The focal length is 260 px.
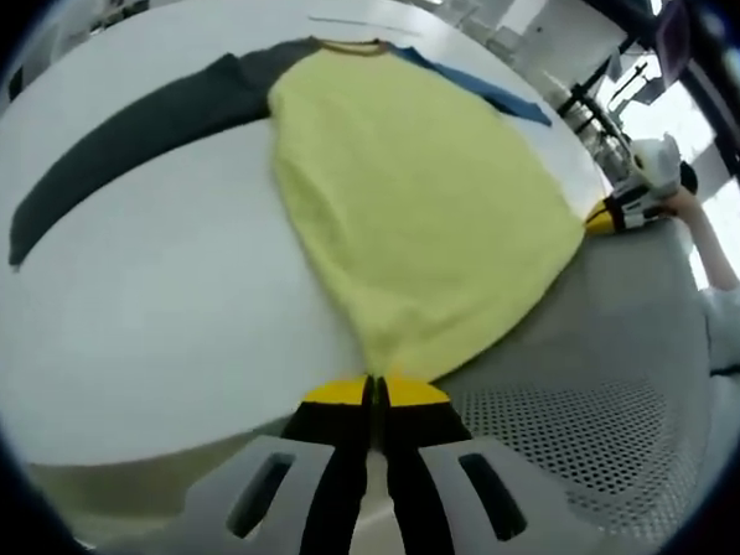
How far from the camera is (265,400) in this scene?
0.385 feet

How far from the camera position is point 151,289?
0.114 meters

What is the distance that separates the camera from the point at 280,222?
0.509 ft

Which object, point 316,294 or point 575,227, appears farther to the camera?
point 575,227

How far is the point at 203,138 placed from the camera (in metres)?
0.159

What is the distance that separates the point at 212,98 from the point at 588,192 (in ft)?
2.033

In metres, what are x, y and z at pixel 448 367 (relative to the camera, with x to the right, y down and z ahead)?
(0.049, 0.057, 0.153)

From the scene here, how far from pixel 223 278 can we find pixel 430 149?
20.4cm

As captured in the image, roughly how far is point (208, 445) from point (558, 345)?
27.8 centimetres

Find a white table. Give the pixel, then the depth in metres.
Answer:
(151, 309), 0.111 metres

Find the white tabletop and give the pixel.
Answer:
(356,21)

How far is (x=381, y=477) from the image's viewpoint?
0.118m

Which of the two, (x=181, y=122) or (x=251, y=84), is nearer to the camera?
(x=181, y=122)

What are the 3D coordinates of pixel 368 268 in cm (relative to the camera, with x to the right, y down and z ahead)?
(-0.1, -0.6, 15.9)

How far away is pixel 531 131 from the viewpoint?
14.39 inches

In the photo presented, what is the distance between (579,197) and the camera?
0.336 m

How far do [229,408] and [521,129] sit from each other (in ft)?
1.713

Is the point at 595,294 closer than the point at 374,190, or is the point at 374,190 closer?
the point at 374,190

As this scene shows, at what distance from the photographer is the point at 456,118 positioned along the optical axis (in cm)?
26.9
